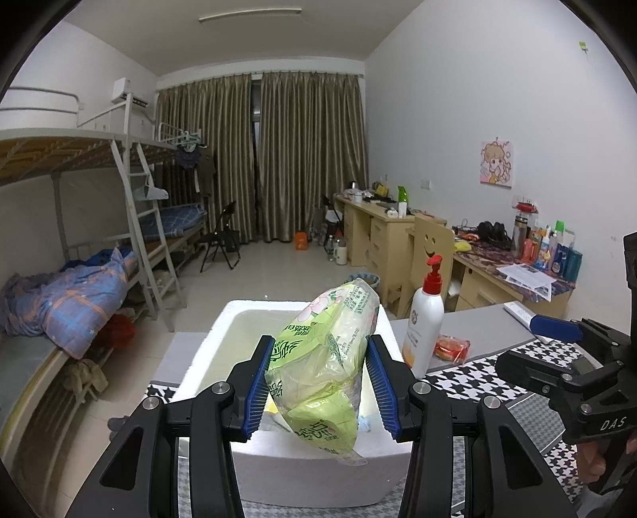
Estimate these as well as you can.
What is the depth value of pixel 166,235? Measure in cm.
241 cm

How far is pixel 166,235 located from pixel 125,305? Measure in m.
1.05 m

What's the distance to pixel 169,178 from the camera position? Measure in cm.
305 cm

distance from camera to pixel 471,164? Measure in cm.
139 cm

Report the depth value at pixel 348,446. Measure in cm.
8 cm

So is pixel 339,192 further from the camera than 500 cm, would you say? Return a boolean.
False

